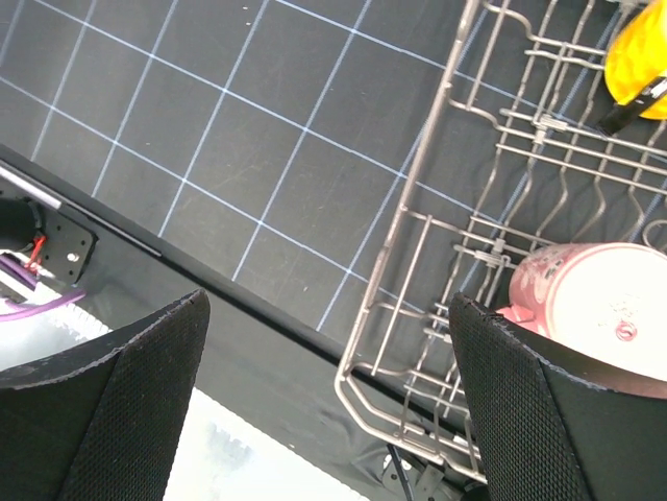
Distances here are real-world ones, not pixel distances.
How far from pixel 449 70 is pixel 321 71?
148 millimetres

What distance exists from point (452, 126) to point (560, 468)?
0.354m

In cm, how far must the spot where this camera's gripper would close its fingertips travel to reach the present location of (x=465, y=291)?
26.6

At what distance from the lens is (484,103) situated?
37.7cm

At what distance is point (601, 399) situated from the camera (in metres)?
0.063

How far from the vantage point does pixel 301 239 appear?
42.3 centimetres

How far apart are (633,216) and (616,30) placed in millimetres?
160

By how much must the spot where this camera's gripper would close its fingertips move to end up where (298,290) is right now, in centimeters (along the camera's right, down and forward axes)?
(-3.5, 2.4, 27.6)

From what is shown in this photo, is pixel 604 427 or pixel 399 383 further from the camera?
pixel 399 383

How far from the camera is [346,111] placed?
0.409m

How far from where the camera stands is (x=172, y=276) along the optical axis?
1.502ft

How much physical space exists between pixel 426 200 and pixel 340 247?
0.097m

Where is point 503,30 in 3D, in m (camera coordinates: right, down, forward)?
(0.155, -0.202, 0.372)

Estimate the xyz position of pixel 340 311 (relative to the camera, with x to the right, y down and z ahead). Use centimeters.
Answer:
(0.5, 6.2, 41.5)

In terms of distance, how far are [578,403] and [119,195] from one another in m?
0.510

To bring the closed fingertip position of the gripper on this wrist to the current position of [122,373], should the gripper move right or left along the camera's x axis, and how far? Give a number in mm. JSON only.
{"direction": "left", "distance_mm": 43}

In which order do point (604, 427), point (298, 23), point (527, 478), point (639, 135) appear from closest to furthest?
point (604, 427) → point (527, 478) → point (639, 135) → point (298, 23)

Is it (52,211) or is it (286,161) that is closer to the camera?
(286,161)

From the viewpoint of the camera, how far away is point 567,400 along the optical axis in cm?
7.2

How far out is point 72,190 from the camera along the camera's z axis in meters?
0.493

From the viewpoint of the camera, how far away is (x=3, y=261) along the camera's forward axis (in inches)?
20.22

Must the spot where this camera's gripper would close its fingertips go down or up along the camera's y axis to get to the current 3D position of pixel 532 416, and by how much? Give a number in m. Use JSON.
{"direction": "down", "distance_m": 0.017}

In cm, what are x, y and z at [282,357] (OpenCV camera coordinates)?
(-5.5, 11.3, 42.8)

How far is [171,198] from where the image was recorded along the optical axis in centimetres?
45.8

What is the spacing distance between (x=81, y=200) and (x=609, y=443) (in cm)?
56.1

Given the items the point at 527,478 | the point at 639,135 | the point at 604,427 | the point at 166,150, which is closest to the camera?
the point at 604,427

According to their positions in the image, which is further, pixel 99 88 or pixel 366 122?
pixel 99 88
